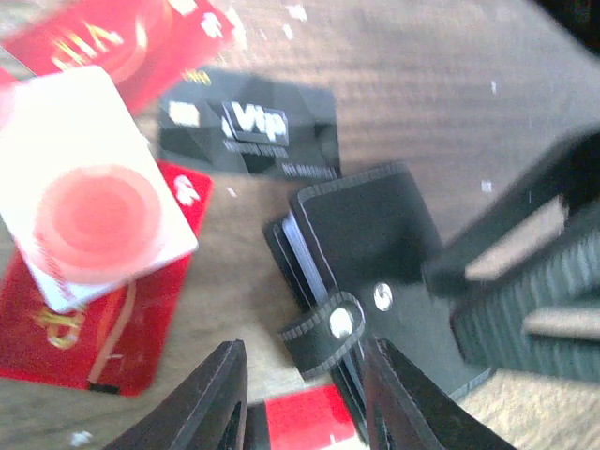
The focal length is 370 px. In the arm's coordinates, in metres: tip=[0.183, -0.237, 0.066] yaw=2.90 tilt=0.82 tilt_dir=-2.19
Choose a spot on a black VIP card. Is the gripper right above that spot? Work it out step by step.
Black VIP card: at (236, 122)
Where the gripper would land: (253, 356)
Error right in the image: about -0.012 m
Error up in the image: about 0.103 m
Image right, in the arm's axes = (cos(yaw), sin(yaw)) = (cos(2.90), sin(2.90)) = (-0.971, 0.239)
Image up, in the arm's axes = (-sin(yaw), cos(yaw)) = (-0.239, -0.971)
Move = error right * image right + error up * image up = -0.012 * (-0.971, 0.239) + 0.103 * (-0.239, -0.971) = (-0.013, -0.103) m
New position = tip + move = (0.183, -0.237) + (-0.013, -0.103) = (0.170, -0.340) m
Distance to move = sqrt((-0.013)^2 + (-0.103)^2) = 0.104 m
Lined up (within 0.02 m)? 0.104 >= 0.02, so no
